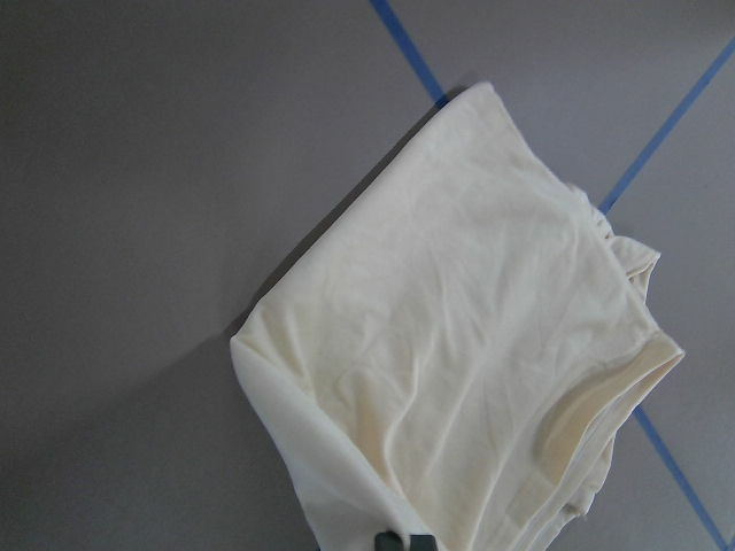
camera-to-spot at 498,75 minus camera-to-spot at 139,129 in cm?
Answer:
9.7 centimeters
camera-to-spot at 510,308 minus camera-to-spot at 334,487 in cm?
Answer:
18.4 centimeters
camera-to-spot at 587,442 minus camera-to-spot at 265,362 in cm?
Answer:
14.7 centimeters
How far is the spot at 286,233 from where the picture was taken in cm?
Answer:
30.0 centimeters
